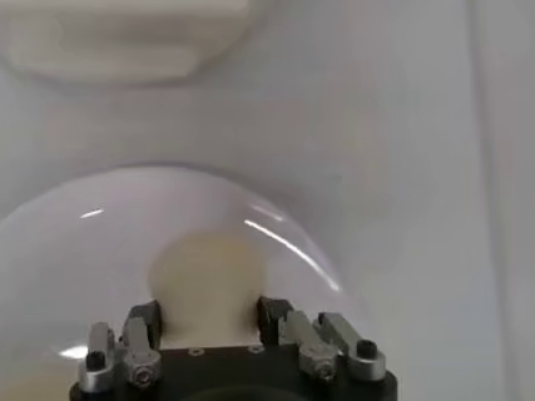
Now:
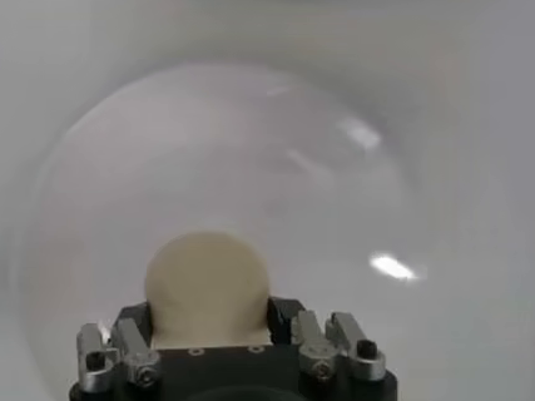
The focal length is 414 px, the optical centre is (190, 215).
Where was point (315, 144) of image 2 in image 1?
[231, 229]
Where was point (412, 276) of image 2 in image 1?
hidden
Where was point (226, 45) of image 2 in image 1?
[122, 141]
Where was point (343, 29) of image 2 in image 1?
[244, 105]
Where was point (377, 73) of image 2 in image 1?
[287, 143]
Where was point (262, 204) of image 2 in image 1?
hidden
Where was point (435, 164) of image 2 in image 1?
[363, 227]
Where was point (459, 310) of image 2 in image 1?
[416, 375]
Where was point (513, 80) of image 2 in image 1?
[426, 129]
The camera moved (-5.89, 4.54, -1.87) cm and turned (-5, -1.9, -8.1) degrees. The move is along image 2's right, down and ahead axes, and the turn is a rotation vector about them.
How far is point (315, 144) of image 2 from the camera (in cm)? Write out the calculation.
Same point in image 1: (231, 229)
Lens distortion: small
Corrected for the turn = (231, 229) rotated by (5, 1.9, 8.1) degrees = (245, 200)
Parallax in x = 245 - 315 = -70 px
Pixels from centre = 245 - 190 = 55 px
Depth = (focal length × move right - pixels from centre × move ahead) / parallax = (414 × (-5.89) - 55 × (-1.87)) / (-70) = (-2438.46 - (-102.85)) / (-70) = -2335.61 / (-70) = 33.4 cm
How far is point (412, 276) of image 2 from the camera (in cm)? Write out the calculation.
Same point in image 1: hidden, so can't triangulate
Depth by eye ≈ 35.9 cm
